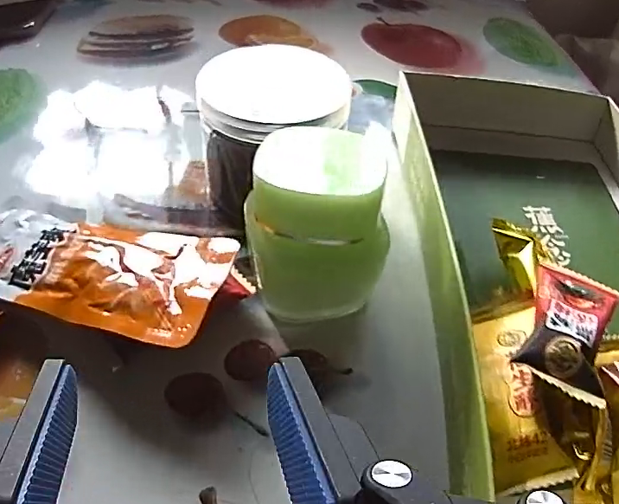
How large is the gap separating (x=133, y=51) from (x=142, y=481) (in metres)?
0.32

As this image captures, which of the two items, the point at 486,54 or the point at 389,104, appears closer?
the point at 389,104

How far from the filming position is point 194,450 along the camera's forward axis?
0.580 feet

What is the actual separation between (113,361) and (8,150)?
17.0 cm

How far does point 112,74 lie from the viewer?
341mm

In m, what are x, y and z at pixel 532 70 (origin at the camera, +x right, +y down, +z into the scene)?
(0.187, -0.139, 0.387)

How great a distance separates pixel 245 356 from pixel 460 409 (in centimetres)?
8.5

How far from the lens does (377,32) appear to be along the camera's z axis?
408 millimetres

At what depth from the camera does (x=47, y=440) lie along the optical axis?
84mm

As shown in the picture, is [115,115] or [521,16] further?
[521,16]

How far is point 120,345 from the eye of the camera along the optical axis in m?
0.20

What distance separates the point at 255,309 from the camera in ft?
0.72

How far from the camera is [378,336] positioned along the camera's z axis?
0.22 metres

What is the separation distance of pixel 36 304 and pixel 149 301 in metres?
0.05

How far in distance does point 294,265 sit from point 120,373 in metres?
0.08

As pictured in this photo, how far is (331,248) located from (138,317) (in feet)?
0.24

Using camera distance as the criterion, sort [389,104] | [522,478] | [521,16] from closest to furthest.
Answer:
[522,478]
[389,104]
[521,16]

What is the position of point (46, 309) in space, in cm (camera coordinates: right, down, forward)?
(-10.2, 2.4, 19.0)

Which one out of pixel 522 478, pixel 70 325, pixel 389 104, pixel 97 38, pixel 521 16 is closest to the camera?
pixel 522 478

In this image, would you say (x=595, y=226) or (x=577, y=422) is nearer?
(x=577, y=422)

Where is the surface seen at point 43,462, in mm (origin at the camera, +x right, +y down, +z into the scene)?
(-44, 38, 80)

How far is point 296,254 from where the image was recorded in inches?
7.36

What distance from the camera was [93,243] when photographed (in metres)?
0.21
